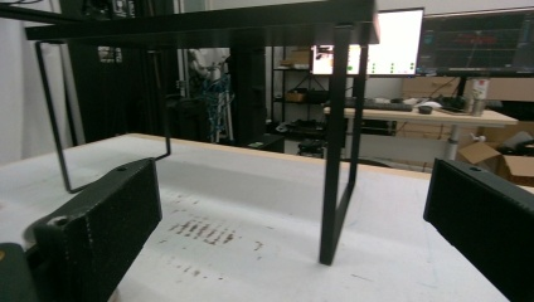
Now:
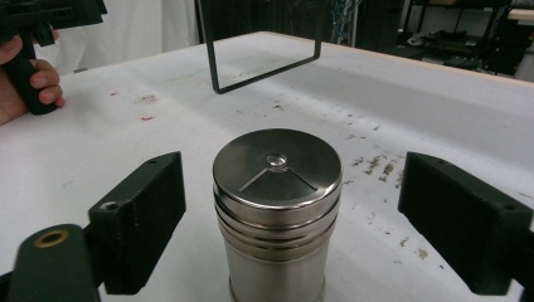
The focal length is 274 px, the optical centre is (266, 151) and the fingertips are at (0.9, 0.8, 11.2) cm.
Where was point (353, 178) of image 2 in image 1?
[167, 238]
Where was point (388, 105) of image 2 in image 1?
[211, 185]
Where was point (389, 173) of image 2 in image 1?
[194, 230]
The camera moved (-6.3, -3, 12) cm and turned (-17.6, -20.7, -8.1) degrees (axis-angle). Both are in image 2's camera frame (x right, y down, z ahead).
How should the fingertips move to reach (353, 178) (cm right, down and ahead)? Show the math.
In image 1: (167, 238)
Lens distortion: small
With the camera's turn undone = (167, 238) rotated by (17.6, 20.7, 8.1) degrees = (268, 141)
Disparity in x = 268 - 353 = -85 px
Pixels from centre = 268 - 266 = 2 px
Depth = (focal length × move right - pixels from centre × move ahead) / disparity = (274 × (-6.3) - 2 × 12) / (-85) = (-1726.2 - 24) / (-85) = -1750.2 / (-85) = 20.6 cm
Right of the camera = (x - centre x) × depth / focal length = (353 - 266) × 20.6 / 274 = 6.5 cm
Down from the camera = (y - centre y) × depth / focal length = (178 - 151) × 20.6 / 274 = 2.0 cm
Offset = (right, down, depth) - fingertips = (6.5, 2.0, 20.6) - (0.9, 0.8, 11.2) = (5.6, 1.2, 9.4) cm
Would closing now pinch that exact spot? no
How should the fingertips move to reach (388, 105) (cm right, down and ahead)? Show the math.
In image 1: (211, 185)
Lens distortion: small
With the camera's turn undone = (211, 185) rotated by (17.6, 20.7, 8.1) degrees = (313, 98)
Disparity in x = 313 - 388 = -75 px
Pixels from centre = 313 - 266 = 47 px
Depth = (focal length × move right - pixels from centre × move ahead) / disparity = (274 × (-6.3) - 47 × 12) / (-75) = (-1726.2 - 564) / (-75) = -2290.2 / (-75) = 30.5 cm
Right of the camera = (x - centre x) × depth / focal length = (388 - 266) × 30.5 / 274 = 13.6 cm
Down from the camera = (y - centre y) × depth / focal length = (105 - 151) × 30.5 / 274 = -5.1 cm
Offset = (right, down, depth) - fingertips = (13.6, -5.1, 30.5) - (0.9, 0.8, 11.2) = (12.7, -5.9, 19.3) cm
Would closing now pinch that exact spot? no
